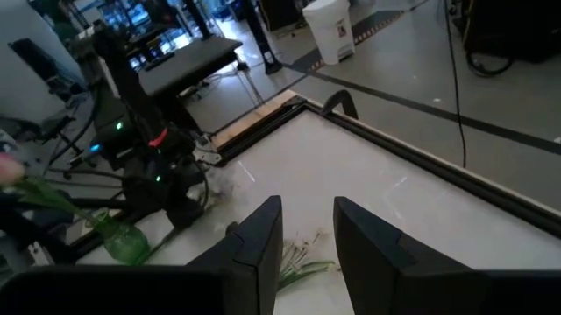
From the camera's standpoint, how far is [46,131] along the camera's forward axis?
3523 mm

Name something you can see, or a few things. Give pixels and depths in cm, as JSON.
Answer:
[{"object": "green vase", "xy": [122, 241], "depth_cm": 57.3}]

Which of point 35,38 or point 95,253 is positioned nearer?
point 95,253

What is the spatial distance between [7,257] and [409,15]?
13.653 feet

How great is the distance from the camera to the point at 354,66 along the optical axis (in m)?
2.908

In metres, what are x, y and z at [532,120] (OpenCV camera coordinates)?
(1.386, -0.214, 1.565)

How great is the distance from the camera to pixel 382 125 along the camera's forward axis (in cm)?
202.0

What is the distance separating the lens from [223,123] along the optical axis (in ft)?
9.863

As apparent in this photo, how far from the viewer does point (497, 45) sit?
2017mm

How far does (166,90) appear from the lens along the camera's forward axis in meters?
1.106

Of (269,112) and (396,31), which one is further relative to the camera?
(396,31)

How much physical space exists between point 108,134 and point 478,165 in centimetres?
165.7

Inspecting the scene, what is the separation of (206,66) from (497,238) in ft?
3.583

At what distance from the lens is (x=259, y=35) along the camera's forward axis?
11.450 feet

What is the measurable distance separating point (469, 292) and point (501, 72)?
8.194 feet

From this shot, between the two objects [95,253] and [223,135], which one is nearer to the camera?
[95,253]

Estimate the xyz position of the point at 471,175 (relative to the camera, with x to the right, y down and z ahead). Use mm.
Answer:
(298, 27, 448)

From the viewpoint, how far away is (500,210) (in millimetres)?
401
